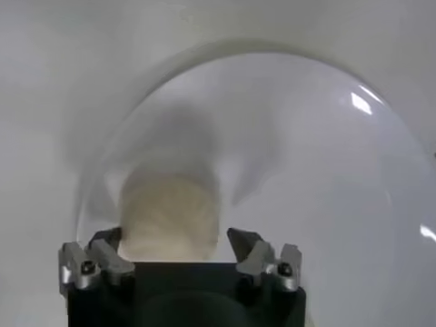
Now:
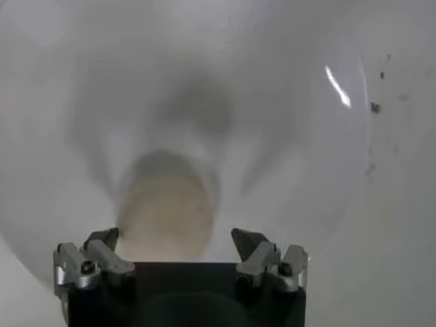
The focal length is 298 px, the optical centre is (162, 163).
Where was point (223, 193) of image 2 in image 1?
[313, 288]
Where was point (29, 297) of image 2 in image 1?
out of view
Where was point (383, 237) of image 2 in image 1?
out of view
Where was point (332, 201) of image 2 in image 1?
[421, 282]
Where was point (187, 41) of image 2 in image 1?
[260, 153]
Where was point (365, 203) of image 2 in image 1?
out of view
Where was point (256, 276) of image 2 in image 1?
on the gripper
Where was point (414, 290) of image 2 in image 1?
out of view
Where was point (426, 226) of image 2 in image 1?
out of view
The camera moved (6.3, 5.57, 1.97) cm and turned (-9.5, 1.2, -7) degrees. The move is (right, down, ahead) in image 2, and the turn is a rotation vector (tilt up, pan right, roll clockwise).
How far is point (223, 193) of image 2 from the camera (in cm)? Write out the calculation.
Match in image 1: (313, 288)
Lens distortion: small
Without the rotation = (313, 288) rotated by (9.5, -1.2, 7) degrees = (285, 248)
Disparity in x = 285 - 223 = 62 px
Pixels from centre = 285 - 162 = 123 px
Depth = (focal length * move right - pixels from centre * move ahead) / disparity = (298 * 6.3 - 123 * 1.97) / 62 = (1877.4 - 242.31) / 62 = 1635.09 / 62 = 26.4 cm
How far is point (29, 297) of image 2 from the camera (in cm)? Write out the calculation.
Match in image 1: out of view, so can't triangulate
Estimated depth ≈ 25.6 cm
